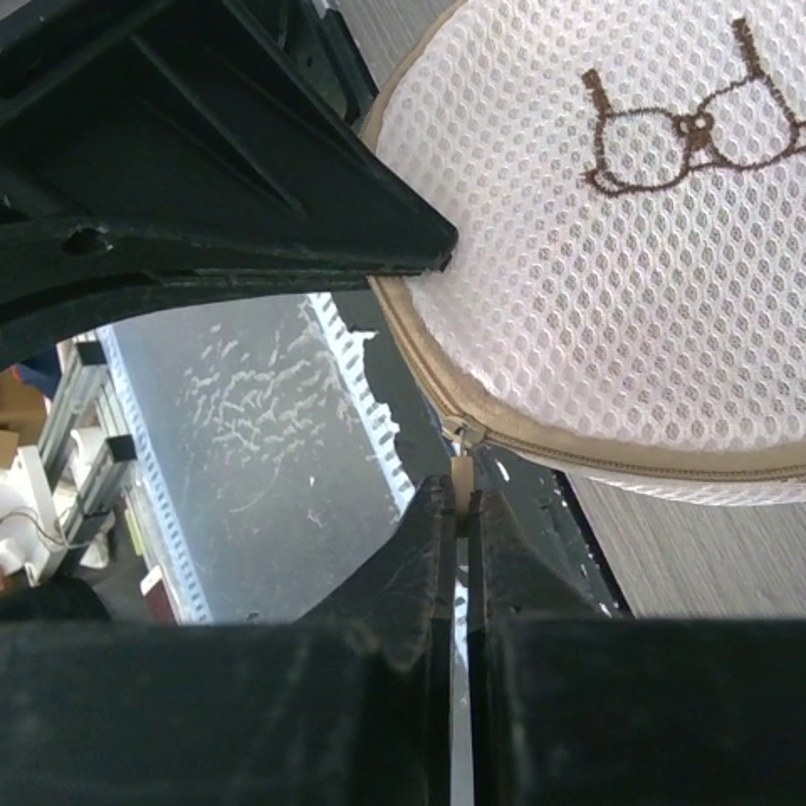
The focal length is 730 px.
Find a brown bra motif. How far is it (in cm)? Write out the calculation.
Location: (628, 172)
Edge pixels: (594, 147), (775, 85)
Size in the image = sqrt((775 - 594)^2 + (147 - 85)^2) = 191 px
Actual size: about 4.3 cm
Distance from the camera = focal length * actual size / size in the image = 730 * 4.3 / 191 = 16.4 cm
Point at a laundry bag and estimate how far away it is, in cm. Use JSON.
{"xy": [783, 286], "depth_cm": 15.3}
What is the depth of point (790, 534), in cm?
28.8
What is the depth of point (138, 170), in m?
0.146
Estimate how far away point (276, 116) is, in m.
0.165
